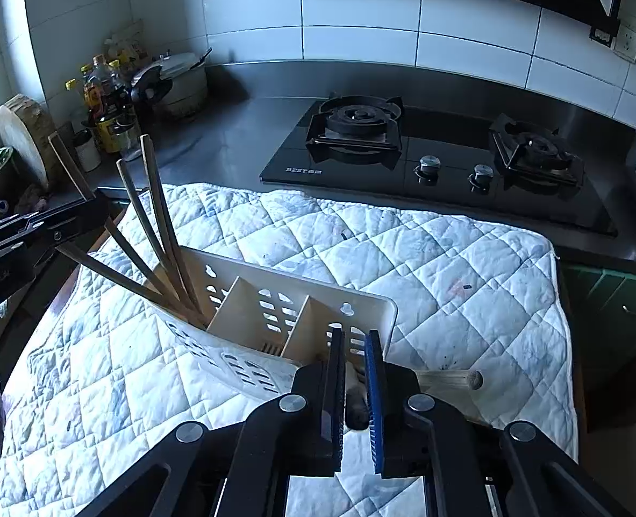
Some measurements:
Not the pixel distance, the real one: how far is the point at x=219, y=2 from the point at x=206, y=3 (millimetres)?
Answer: 51
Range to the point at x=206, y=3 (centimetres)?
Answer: 76.2
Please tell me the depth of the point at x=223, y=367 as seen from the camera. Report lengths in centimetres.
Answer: 27.7
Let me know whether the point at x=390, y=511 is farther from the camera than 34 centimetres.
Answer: nope
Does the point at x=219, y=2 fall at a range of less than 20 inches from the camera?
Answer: nope
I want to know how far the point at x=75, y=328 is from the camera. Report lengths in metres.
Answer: 0.381
